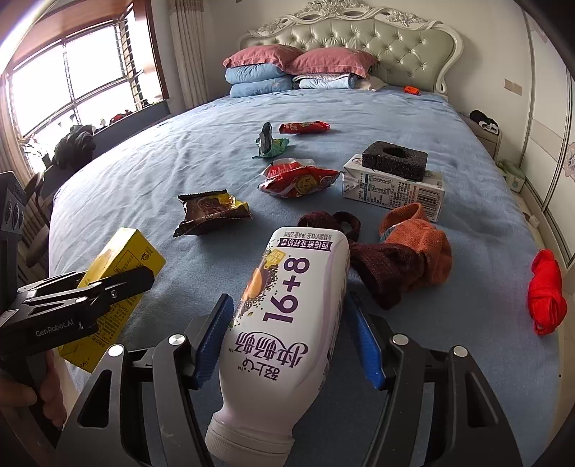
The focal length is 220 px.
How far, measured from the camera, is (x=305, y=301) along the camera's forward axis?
0.09m

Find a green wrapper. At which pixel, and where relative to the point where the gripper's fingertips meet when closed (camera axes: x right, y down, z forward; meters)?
(270,144), offset (-0.026, -0.189, 0.191)

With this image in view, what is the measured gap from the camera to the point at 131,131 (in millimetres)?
1500

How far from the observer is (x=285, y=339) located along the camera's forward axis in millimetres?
83

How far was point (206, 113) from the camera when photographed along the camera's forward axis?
3.372 ft

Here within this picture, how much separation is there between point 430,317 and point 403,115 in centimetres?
68.3

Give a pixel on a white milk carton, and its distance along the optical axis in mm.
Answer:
[392,190], 198 mm

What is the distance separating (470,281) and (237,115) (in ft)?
2.85

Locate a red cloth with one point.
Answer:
(546, 291)

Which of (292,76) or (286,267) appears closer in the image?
(286,267)

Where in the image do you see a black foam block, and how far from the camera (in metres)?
(395, 158), 0.187 metres

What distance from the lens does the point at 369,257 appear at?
0.12 m

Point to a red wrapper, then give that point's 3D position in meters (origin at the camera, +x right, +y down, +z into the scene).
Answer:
[298,180], at (0.012, -0.061, 0.212)

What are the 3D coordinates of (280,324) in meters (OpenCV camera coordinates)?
(-0.003, 0.035, 0.088)

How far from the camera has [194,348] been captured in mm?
71

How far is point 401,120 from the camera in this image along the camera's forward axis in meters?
0.50

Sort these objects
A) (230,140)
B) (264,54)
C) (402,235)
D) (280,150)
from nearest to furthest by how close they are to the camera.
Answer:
(402,235), (280,150), (230,140), (264,54)

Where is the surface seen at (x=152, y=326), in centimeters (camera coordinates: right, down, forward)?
(-10.6, 6.7, 14.3)

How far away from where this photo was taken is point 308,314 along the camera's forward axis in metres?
0.09

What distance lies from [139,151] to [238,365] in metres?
0.87

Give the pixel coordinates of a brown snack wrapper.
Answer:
(212, 212)

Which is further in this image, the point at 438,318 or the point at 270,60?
the point at 270,60

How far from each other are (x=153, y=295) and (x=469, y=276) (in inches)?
10.95
